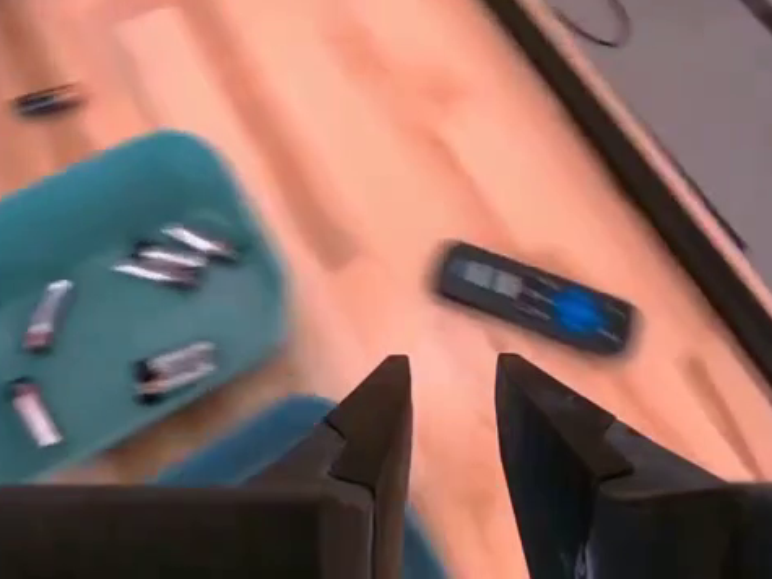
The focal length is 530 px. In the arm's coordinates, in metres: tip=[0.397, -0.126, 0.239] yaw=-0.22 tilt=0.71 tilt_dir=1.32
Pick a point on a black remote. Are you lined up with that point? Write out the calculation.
Black remote: pixel (535, 296)
Where the gripper would land if it went straight down: (407, 450)
Error right in the picture ≈ 0.083 m
Error up in the picture ≈ 0.095 m
Picture right, in the arm's axes = (cos(yaw), sin(yaw)) = (cos(-0.22), sin(-0.22)) = (0.976, -0.218)
Picture up, in the arm's axes = (-sin(yaw), cos(yaw)) = (0.218, 0.976)
Move = error right × picture right + error up × picture up = 0.083 × (0.976, -0.218) + 0.095 × (0.218, 0.976) = (0.102, 0.075) m
Goal = tip + move = (0.397, -0.126) + (0.102, 0.075) = (0.499, -0.051) m
Length of the move = √(0.102² + 0.075²) = 0.127 m
Lined up (within 0.02 m)? 0.127 ≥ 0.02, so no
